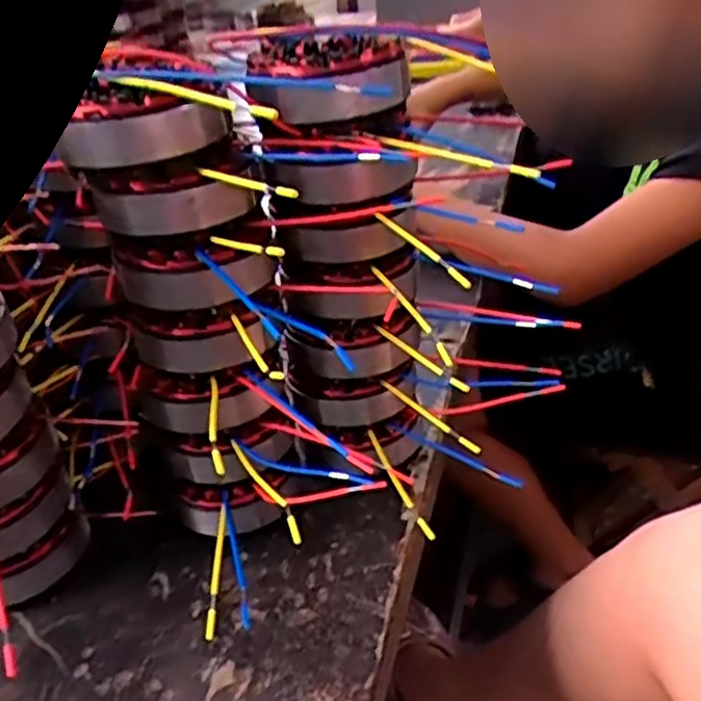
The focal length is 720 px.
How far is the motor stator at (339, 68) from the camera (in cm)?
39.3
